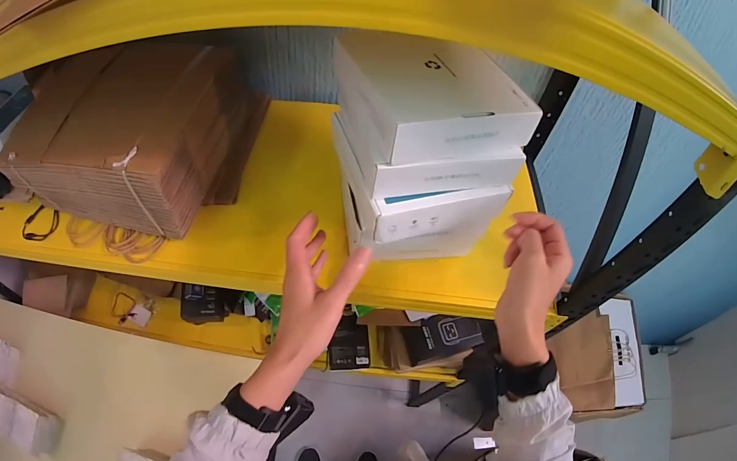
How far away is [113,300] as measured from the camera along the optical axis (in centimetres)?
90.7

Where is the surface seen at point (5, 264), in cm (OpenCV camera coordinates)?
(-108.0, 5.4, 71.8)

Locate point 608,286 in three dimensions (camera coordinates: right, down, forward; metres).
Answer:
(0.333, 0.065, 0.432)

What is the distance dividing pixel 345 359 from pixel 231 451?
556mm

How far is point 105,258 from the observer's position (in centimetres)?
48.8

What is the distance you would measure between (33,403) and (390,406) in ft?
4.315

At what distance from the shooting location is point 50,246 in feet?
1.611

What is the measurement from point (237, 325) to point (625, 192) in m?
0.932

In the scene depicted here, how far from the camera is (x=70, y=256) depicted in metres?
0.493

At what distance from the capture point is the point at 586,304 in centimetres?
48.5

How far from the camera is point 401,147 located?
331 mm

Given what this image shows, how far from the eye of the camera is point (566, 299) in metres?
0.518

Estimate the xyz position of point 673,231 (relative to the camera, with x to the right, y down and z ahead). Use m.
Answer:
(0.349, -0.014, 0.320)

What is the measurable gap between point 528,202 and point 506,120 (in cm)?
34.1

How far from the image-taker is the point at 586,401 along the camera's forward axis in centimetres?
102.7

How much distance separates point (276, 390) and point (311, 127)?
499mm

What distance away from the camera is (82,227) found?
50.4 centimetres

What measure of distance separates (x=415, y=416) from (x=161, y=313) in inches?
42.60
